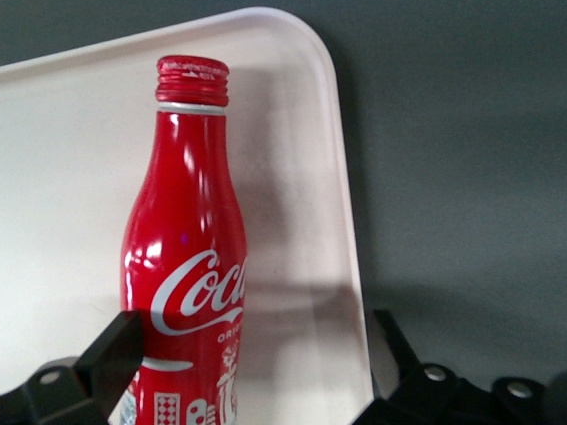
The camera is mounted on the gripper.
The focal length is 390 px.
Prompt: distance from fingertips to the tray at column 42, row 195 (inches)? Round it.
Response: about 5 in

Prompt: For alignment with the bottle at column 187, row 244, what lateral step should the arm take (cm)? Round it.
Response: left by 2 cm

